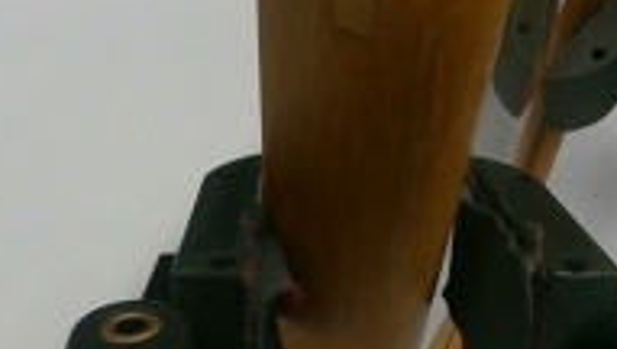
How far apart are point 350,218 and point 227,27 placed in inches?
11.97

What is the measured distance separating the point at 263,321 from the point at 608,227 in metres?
0.26

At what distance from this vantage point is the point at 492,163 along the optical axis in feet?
0.33

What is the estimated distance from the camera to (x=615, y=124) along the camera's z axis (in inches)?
13.79

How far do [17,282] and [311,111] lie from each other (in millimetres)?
207

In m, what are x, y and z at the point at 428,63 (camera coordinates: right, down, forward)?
(0.011, -0.011, 0.068)

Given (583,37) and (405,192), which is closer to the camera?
(405,192)

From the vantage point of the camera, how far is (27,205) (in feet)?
0.90

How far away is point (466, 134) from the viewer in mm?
76

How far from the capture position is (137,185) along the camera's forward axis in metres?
0.29

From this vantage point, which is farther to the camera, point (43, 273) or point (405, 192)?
point (43, 273)

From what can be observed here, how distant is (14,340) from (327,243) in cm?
18.4

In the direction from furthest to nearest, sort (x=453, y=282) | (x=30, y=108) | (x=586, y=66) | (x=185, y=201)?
(x=30, y=108) > (x=185, y=201) > (x=586, y=66) > (x=453, y=282)

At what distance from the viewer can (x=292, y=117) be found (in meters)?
0.08

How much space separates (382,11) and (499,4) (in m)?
0.01

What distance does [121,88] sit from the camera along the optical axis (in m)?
0.33

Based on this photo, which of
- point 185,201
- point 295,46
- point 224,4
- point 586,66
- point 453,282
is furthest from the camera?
point 224,4

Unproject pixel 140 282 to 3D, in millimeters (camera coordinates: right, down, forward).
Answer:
(-62, 40, 256)

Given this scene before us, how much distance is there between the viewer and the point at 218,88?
337 mm

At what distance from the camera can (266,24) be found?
0.248 ft

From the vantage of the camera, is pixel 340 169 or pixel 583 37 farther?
pixel 583 37

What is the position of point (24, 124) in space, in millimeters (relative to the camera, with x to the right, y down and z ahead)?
(-125, -22, 306)

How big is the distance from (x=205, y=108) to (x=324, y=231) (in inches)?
9.76
